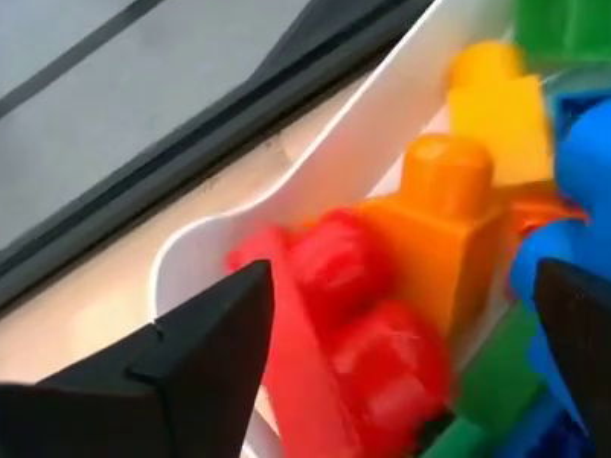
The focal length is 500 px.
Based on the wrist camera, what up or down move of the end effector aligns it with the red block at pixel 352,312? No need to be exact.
down 0.02 metres
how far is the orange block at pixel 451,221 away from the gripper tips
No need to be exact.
0.03 metres
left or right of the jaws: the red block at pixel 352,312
left
